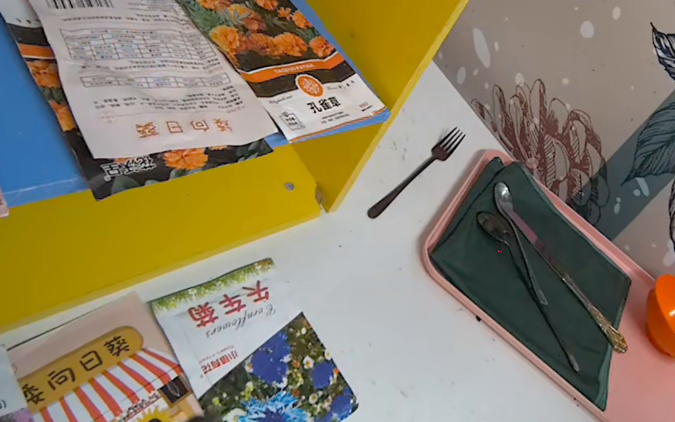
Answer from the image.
Looking at this photo, is the surface at (592, 191) farther from the camera than the surface at (655, 36)? Format: JSON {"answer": true}
How far away does the surface at (92, 6) sit from the point where this was shot? (Unit: centimeters) Format: JSON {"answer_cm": 43.3}
Need depth of the surface at (209, 125) from the camera. (Unit: centimeters) Format: JSON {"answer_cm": 40.8}
Work out how far the surface at (117, 305) is from the camera's viewpoint. (Unit: centimeters) Format: JSON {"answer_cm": 49.0}
